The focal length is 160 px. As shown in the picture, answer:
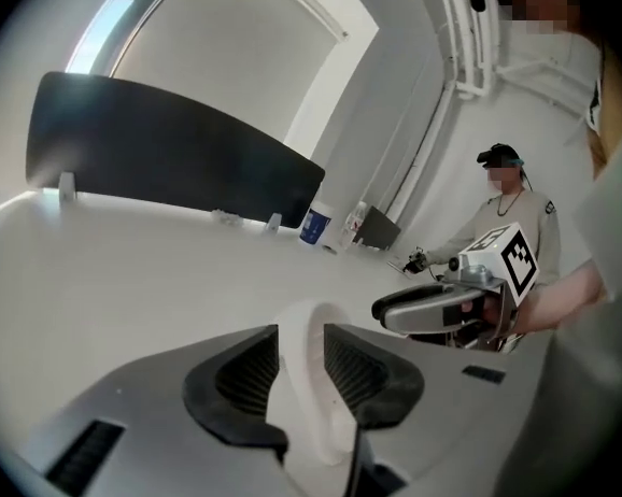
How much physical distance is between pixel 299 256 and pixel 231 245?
0.190m

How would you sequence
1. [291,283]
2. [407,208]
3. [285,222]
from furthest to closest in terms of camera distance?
[407,208] > [285,222] > [291,283]

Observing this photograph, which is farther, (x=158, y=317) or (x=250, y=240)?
(x=250, y=240)

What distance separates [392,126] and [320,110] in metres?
0.574

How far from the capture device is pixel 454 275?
0.168 metres

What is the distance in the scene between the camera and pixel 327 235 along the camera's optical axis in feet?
2.757

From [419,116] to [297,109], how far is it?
1085mm

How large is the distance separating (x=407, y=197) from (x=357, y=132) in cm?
88.7

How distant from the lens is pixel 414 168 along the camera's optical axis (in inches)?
49.26

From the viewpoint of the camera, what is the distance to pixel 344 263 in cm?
58.8

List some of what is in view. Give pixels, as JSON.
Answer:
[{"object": "cap", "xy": [504, 154]}]

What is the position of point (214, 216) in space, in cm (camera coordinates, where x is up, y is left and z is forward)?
(8.3, 24.8, 37.6)

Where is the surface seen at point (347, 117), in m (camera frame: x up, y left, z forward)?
(0.531, -0.150, 0.551)

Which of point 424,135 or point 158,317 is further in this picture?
point 424,135

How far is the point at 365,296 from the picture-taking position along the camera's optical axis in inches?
16.90

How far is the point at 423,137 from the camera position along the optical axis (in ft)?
3.876

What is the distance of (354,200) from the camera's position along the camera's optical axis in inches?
37.96

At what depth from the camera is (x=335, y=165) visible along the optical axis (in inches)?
27.66
